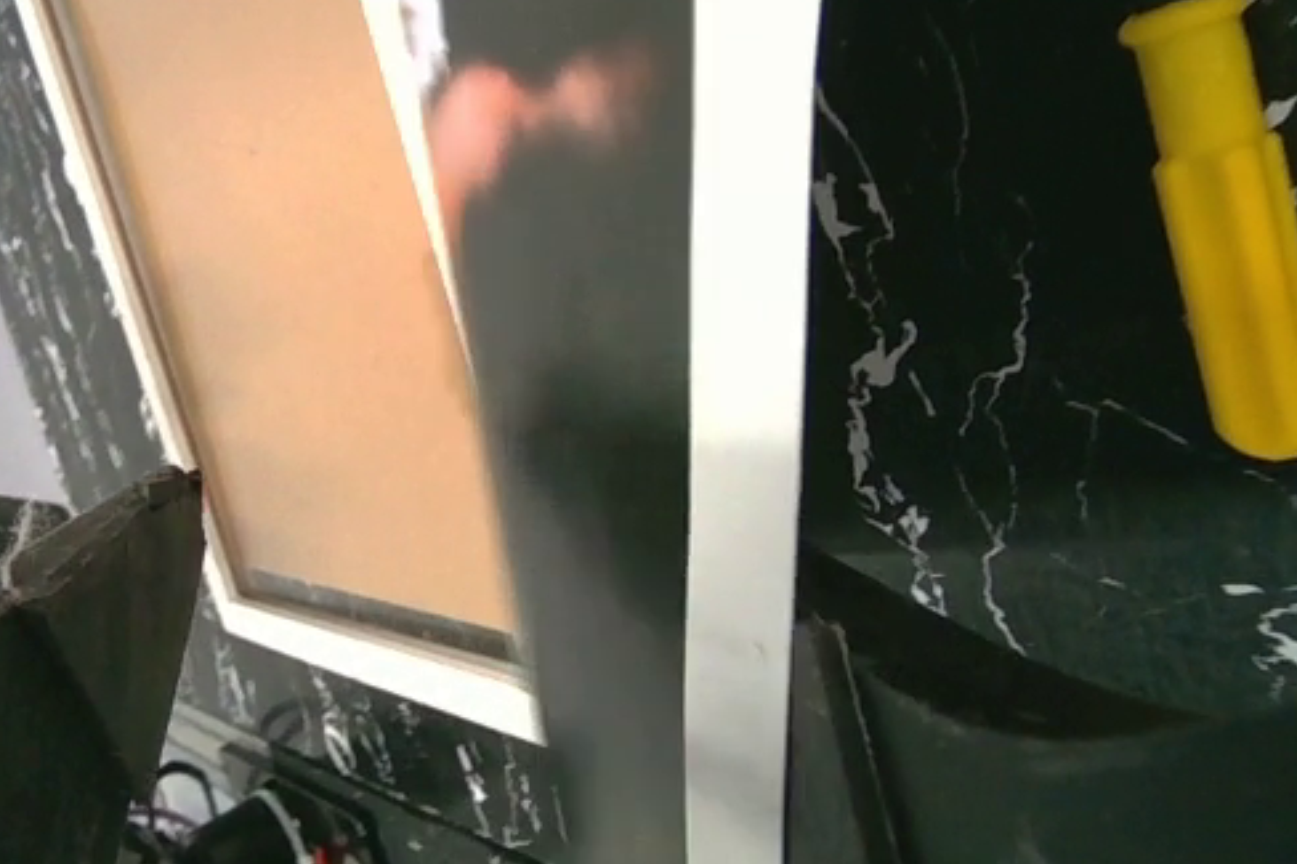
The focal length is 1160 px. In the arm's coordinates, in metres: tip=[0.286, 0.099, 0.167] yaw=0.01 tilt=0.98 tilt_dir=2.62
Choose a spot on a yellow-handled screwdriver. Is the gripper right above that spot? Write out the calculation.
Yellow-handled screwdriver: pixel (1226, 182)
Where the gripper would land: (1035, 243)
Gap right in the picture ≈ 0.037 m
Gap up in the picture ≈ 0.025 m
Picture right, in the arm's axes = (cos(yaw), sin(yaw)) = (cos(0.01), sin(0.01)) = (1.000, 0.010)
Picture up, in the arm's axes = (-sin(yaw), cos(yaw)) = (-0.010, 1.000)
Move = gap right × picture right + gap up × picture up = 0.037 × (1.000, 0.010) + 0.025 × (-0.010, 1.000) = (0.037, 0.025) m
Target = tip + move = (0.286, 0.099) + (0.037, 0.025) = (0.323, 0.124) m
Length of the move = √(0.037² + 0.025²) = 0.045 m
Lined up (within 0.02 m)? 0.045 ≥ 0.02, so no
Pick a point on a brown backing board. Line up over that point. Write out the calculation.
Brown backing board: pixel (216, 30)
Where the gripper would land: (1035, 243)
Gap right in the picture ≈ -0.344 m
Gap up in the picture ≈ -0.001 m
Picture right, in the arm's axes = (cos(yaw), sin(yaw)) = (cos(0.01), sin(0.01)) = (1.000, 0.010)
Picture up, in the arm's axes = (-sin(yaw), cos(yaw)) = (-0.010, 1.000)
Move = gap right × picture right + gap up × picture up = -0.344 × (1.000, 0.010) + (-0.001) × (-0.010, 1.000) = (-0.344, -0.004) m
Target = tip + move = (0.286, 0.099) + (-0.344, -0.004) = (-0.058, 0.095) m
Length of the move = √((-0.344)² + (-0.004)²) = 0.344 m
Lined up to begin with (within 0.02 m)? 0.344 ≥ 0.02, so no
